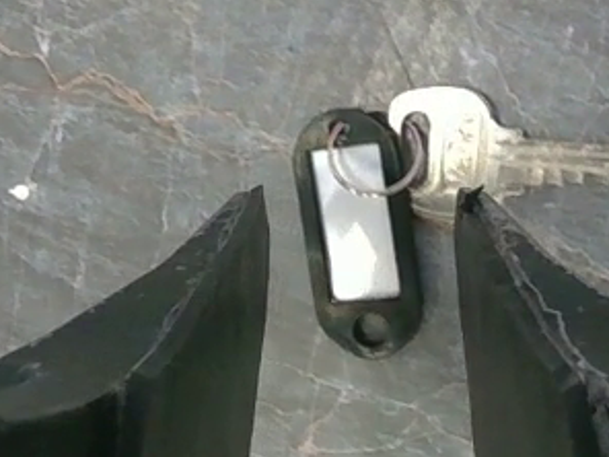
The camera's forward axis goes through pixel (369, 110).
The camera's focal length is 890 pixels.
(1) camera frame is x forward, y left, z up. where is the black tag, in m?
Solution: 0.167, 0.002, -0.023
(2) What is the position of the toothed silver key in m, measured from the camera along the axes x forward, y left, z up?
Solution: 0.166, -0.022, -0.009
